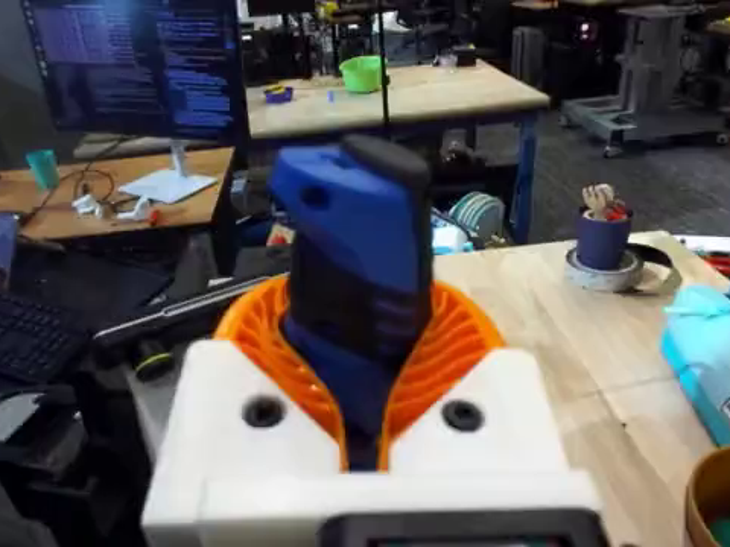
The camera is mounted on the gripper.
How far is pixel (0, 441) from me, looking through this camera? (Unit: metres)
0.338
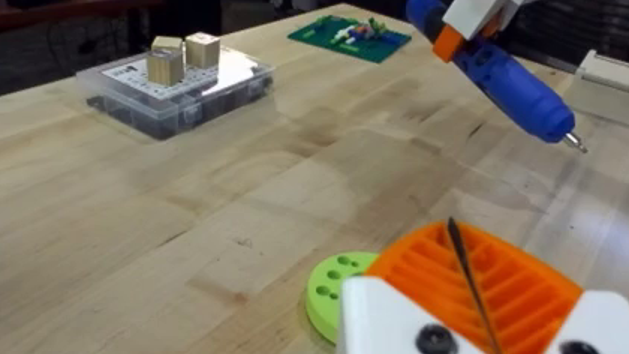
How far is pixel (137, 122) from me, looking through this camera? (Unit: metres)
0.592
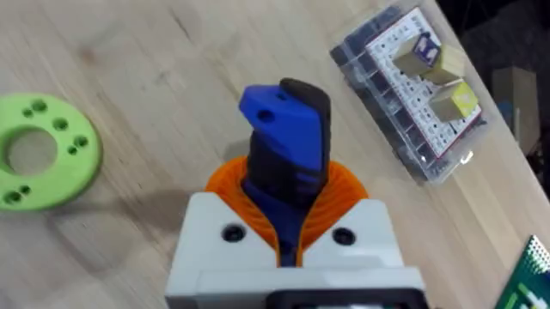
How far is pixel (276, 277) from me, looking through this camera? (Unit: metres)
0.103
